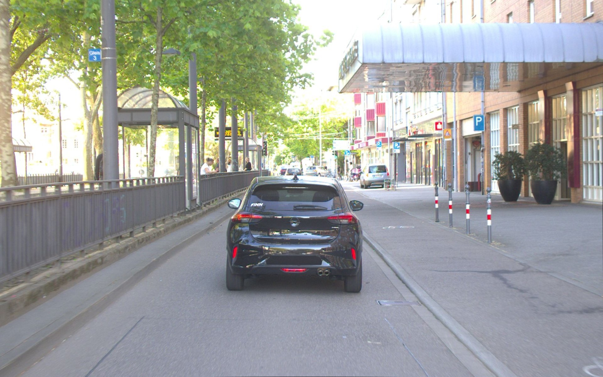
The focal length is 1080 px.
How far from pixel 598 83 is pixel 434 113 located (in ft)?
126

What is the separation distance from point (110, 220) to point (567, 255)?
7.39 metres

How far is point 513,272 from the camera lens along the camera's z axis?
1539cm

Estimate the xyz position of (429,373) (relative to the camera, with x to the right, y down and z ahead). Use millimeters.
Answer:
(988, 1427, 8182)

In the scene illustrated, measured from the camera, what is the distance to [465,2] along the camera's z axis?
59393 mm

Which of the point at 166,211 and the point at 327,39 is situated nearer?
the point at 166,211

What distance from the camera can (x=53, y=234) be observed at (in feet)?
37.7

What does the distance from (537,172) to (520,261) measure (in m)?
20.0

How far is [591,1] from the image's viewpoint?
34.8 metres

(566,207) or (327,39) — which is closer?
(327,39)

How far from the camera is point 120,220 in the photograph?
52.0ft

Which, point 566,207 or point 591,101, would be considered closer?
point 566,207

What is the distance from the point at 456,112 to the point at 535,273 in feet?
159

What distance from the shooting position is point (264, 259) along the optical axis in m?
12.5

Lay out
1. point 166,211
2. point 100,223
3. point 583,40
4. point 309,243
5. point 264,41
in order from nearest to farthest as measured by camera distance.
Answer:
point 309,243 → point 100,223 → point 166,211 → point 264,41 → point 583,40

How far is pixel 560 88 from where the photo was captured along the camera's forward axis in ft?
128

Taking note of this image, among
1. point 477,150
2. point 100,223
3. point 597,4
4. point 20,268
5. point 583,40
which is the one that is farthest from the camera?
point 477,150

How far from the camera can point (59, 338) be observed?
29.6ft

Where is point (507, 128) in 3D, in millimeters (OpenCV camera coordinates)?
(9605, -2579, 49753)

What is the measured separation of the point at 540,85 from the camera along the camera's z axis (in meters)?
41.8

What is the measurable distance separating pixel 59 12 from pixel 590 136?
1923 centimetres

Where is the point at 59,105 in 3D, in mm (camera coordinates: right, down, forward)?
(-14473, -4761, 64853)

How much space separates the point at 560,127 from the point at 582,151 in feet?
12.9
